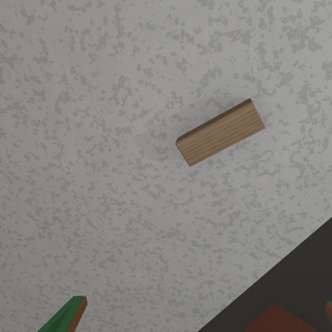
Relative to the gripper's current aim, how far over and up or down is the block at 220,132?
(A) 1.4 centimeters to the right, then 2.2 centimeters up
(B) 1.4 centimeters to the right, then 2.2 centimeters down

A

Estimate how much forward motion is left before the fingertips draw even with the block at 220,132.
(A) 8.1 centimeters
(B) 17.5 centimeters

B

